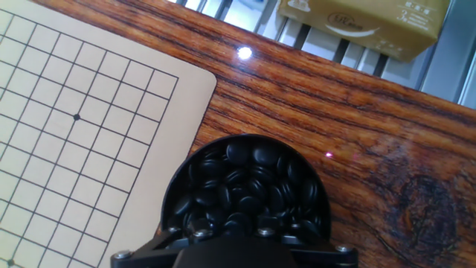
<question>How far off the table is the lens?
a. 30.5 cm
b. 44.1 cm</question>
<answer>a</answer>
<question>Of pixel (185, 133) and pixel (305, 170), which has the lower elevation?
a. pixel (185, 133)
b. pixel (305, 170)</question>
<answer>a</answer>
